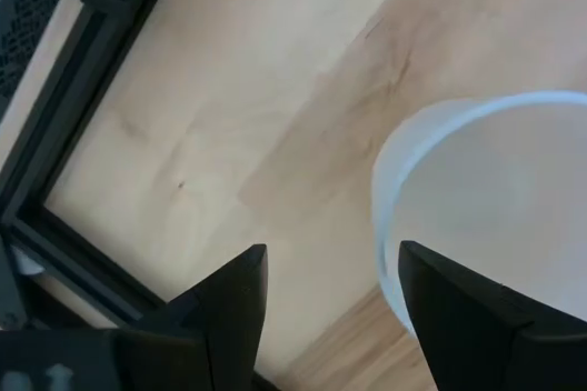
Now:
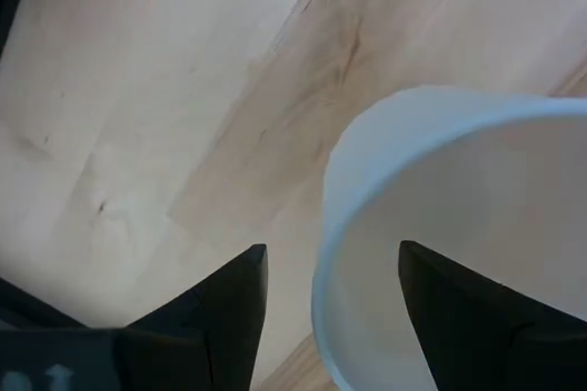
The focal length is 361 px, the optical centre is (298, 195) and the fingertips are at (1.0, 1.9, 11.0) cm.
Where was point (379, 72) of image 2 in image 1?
[424, 87]
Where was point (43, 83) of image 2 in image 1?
[153, 81]
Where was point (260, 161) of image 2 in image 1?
[319, 155]
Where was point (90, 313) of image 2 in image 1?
[154, 279]
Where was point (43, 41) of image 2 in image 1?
[160, 48]
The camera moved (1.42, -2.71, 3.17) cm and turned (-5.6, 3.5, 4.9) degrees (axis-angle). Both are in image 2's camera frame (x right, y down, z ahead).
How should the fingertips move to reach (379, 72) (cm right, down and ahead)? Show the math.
Same point in image 1: (424, 87)
Lens distortion: small
With the camera's turn undone = (424, 87) rotated by (5.6, -3.5, -4.9) degrees = (393, 40)
Parallax in y = 40 − 72 = -32 px
Pixels from centre = 40 − 195 = -155 px
Depth = (focal length × move down − pixels from centre × move ahead) ÷ parallax = (361 × (-2.71) − (-155) × 3.17) ÷ (-32) = (-978.31 − (-491.35)) ÷ (-32) = -486.96 ÷ (-32) = 15.2 cm
Right of the camera = (x − centre x) × depth ÷ focal length = (379 − 298) × 15.2 ÷ 361 = 3.4 cm
Down from the camera = (y − centre y) × depth ÷ focal length = (72 − 195) × 15.2 ÷ 361 = -5.2 cm
Offset = (right, down, depth) − fingertips = (3.4, -5.2, 15.2) − (1.0, 1.9, 11.0) = (2.4, -7.1, 4.2) cm
Between the fingers? no
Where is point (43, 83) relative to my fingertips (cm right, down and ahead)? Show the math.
Same point in image 1: (153, 81)
Lens distortion: small
With the camera's turn undone = (153, 81) rotated by (5.6, -3.5, -4.9) degrees = (109, 52)
Parallax in x = 109 − 43 = 66 px
Pixels from centre = 109 − 298 = -189 px
Depth = (focal length × move right − pixels from centre × move ahead) ÷ parallax = (361 × 1.42 − (-189) × 3.17) ÷ 66 = (512.62 − (-599.13)) ÷ 66 = 1111.75 ÷ 66 = 16.8 cm
Right of the camera ≈ -12.0 cm
Down from the camera ≈ -5.3 cm
Offset = (right, down, depth) − fingertips = (-12.0, -5.3, 16.8) − (1.0, 1.9, 11.0) = (-13.0, -7.2, 5.8) cm
Between the fingers? no
